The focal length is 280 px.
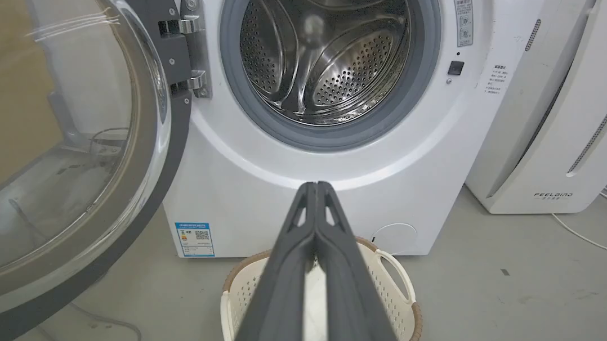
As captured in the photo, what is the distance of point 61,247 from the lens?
0.921 feet

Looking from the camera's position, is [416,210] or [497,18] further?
[416,210]

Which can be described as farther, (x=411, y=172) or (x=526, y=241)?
(x=526, y=241)

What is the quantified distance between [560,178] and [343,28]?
0.79 meters

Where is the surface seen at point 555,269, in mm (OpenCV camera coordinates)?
(697, 275, 687)

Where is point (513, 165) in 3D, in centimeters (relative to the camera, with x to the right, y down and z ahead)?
(63.6, -1.7, 78.0)

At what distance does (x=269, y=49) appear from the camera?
748 millimetres

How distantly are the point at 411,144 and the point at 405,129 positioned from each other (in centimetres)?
3.6

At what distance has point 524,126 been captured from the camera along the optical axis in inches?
28.16

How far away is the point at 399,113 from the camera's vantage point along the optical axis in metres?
0.48

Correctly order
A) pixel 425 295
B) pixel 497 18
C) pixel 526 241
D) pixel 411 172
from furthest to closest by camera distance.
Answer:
pixel 526 241 → pixel 425 295 → pixel 411 172 → pixel 497 18

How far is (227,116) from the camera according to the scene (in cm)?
47.5

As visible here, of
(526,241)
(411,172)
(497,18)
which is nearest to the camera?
(497,18)

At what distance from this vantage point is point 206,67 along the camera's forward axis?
427 mm

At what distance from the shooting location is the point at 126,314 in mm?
564

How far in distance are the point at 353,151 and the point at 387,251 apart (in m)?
0.30

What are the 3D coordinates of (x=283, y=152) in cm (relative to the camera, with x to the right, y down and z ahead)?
(-3.8, -3.4, 51.7)

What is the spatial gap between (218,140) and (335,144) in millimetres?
209

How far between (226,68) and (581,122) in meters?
0.87

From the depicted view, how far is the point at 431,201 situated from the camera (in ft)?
1.89

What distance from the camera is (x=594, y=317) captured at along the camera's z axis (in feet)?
1.86

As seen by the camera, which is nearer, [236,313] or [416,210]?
[236,313]

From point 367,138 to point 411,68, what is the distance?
5.52 inches
